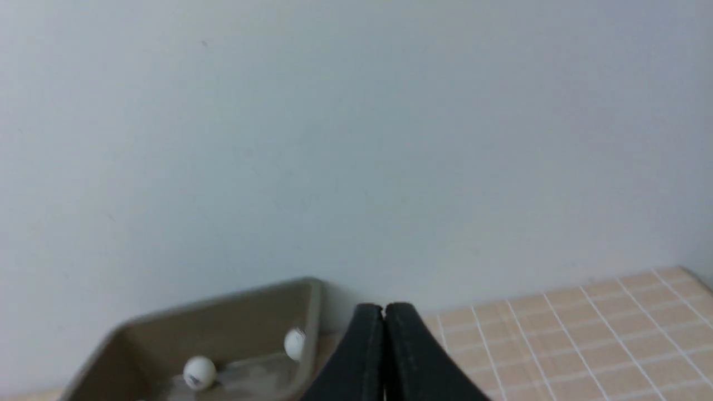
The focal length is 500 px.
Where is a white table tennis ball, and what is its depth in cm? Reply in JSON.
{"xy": [291, 351], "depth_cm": 65.6}
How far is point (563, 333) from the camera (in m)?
0.586
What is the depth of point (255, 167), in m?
0.626
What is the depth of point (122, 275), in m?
0.700
